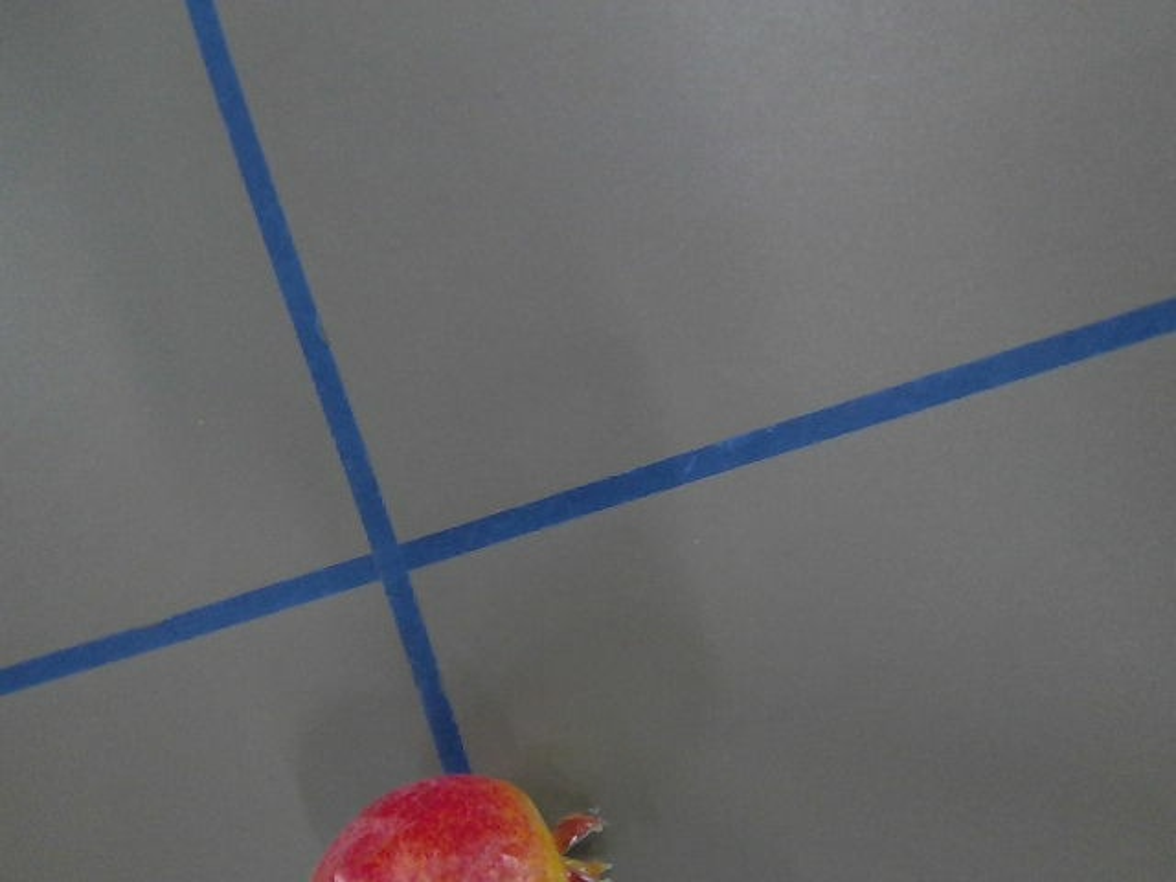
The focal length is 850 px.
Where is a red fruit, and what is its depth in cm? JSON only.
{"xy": [454, 827], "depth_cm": 23.6}
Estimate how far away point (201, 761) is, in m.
0.308
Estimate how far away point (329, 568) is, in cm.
29.8
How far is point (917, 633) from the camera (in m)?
0.269
